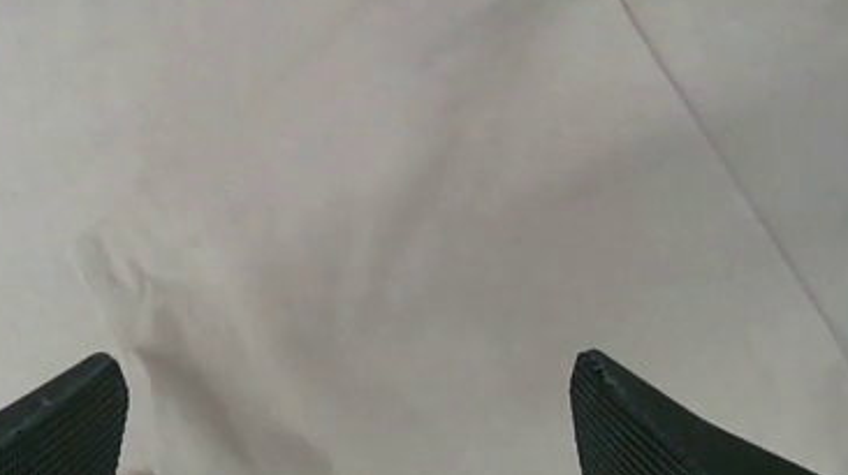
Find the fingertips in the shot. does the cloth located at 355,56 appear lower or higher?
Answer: higher
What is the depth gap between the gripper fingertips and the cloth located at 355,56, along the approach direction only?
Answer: 12.8 cm
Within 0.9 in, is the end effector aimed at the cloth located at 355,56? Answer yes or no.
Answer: no
